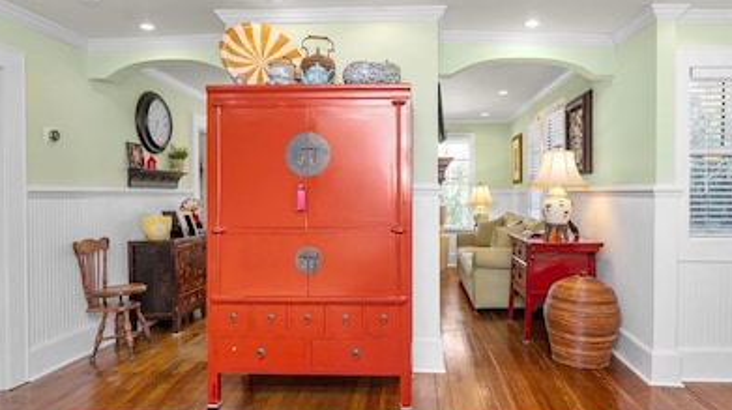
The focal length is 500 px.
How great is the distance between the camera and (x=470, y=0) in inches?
119

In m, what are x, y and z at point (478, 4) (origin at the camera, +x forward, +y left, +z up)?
(3.07, -0.72, 1.26)

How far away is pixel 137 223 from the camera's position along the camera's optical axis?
4.64 meters

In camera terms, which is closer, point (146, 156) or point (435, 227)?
point (435, 227)

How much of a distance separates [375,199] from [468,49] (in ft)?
5.38

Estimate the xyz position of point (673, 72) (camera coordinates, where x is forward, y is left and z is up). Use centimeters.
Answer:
(304, -198, 86)

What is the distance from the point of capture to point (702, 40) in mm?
3112

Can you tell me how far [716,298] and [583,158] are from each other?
1.57 metres

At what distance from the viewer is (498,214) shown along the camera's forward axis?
7798 mm

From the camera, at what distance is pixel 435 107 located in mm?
3244

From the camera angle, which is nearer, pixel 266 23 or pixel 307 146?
pixel 307 146

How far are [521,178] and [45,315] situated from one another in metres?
5.73

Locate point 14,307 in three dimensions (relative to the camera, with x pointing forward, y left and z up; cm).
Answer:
(335, 222, -65)

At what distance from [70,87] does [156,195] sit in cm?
139

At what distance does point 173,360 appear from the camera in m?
3.73

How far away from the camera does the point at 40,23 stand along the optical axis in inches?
138

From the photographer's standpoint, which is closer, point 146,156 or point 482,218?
point 146,156

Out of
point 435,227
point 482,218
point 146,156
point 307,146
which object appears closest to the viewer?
point 307,146

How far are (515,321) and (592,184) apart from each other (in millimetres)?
1449

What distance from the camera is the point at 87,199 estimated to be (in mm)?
4005

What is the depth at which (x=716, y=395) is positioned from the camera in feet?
9.39

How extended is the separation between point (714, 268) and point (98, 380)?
4.11 m

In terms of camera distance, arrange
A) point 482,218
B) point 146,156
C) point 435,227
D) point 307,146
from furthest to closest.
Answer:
point 482,218 → point 146,156 → point 435,227 → point 307,146
